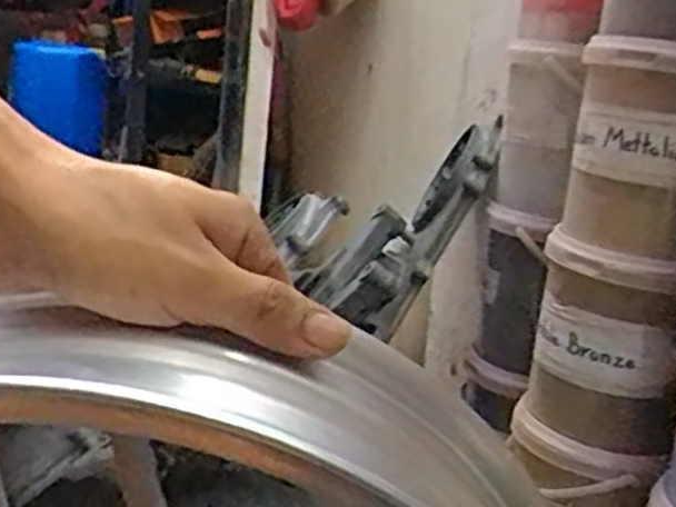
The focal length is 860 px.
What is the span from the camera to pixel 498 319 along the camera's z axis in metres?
0.928

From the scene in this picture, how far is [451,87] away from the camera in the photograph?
3.997 feet

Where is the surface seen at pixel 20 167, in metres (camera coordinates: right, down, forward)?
(-0.102, -0.028, 0.280)

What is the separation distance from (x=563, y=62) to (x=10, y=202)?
61.3 cm

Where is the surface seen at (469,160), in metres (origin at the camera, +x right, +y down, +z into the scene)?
(0.144, -0.102, 0.936)

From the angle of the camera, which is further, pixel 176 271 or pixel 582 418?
pixel 582 418

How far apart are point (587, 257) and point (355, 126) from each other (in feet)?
3.498

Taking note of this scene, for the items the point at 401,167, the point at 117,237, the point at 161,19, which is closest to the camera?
the point at 117,237

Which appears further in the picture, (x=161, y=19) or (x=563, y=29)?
(x=161, y=19)

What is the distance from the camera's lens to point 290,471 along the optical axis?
0.822 ft

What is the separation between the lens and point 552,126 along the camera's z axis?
32.63 inches

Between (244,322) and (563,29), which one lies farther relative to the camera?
(563,29)

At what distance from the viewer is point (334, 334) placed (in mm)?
298

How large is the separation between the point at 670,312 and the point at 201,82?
1.940 metres

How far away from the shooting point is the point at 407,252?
3.088 feet

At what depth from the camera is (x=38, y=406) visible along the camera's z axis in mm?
248

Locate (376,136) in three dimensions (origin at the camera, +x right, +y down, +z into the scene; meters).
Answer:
(0.072, -0.219, 1.598)

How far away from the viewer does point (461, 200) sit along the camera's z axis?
910 mm

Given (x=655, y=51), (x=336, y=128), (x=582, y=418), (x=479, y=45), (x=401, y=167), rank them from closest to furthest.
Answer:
(x=655, y=51) → (x=582, y=418) → (x=479, y=45) → (x=401, y=167) → (x=336, y=128)

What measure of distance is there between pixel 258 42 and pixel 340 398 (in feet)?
4.480

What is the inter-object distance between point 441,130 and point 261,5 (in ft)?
1.589

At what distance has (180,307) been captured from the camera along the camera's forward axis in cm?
29.0

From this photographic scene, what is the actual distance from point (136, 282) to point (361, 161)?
142.1cm
